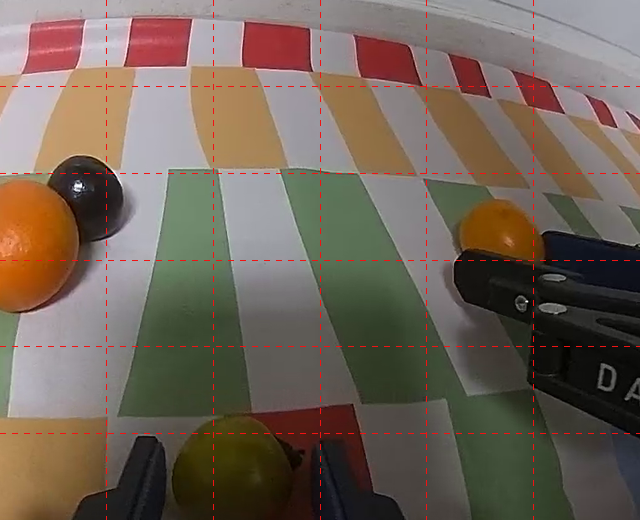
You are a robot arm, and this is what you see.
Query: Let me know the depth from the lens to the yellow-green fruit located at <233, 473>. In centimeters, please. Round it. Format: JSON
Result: {"answer_cm": 10}
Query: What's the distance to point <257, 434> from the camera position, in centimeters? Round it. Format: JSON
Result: {"answer_cm": 11}
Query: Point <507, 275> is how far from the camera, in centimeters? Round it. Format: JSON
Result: {"answer_cm": 15}
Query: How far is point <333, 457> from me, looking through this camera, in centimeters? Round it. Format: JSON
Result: {"answer_cm": 11}
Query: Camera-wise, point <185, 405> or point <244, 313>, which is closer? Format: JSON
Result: {"answer": "point <185, 405>"}
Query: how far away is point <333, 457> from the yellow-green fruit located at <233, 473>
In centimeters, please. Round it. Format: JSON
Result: {"answer_cm": 2}
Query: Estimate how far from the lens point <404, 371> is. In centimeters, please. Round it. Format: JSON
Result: {"answer_cm": 16}
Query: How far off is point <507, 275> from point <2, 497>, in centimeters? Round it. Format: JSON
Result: {"answer_cm": 16}
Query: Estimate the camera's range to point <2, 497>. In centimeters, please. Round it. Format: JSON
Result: {"answer_cm": 10}
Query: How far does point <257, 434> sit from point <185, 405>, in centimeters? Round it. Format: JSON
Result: {"answer_cm": 3}
